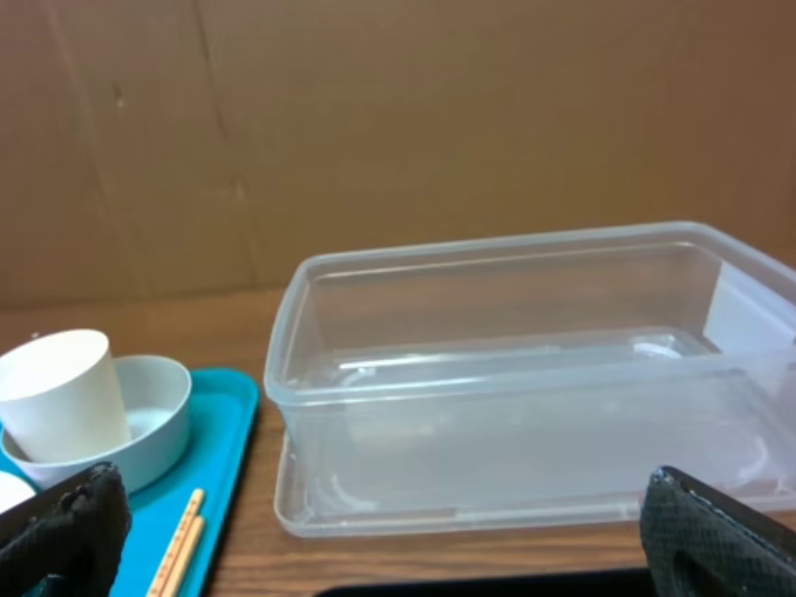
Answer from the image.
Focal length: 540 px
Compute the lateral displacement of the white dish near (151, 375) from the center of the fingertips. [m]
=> 0.181 m to the left
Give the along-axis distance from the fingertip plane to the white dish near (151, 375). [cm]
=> about 28.2 cm
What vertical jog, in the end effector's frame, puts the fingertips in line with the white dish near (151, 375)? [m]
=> 0.159 m down
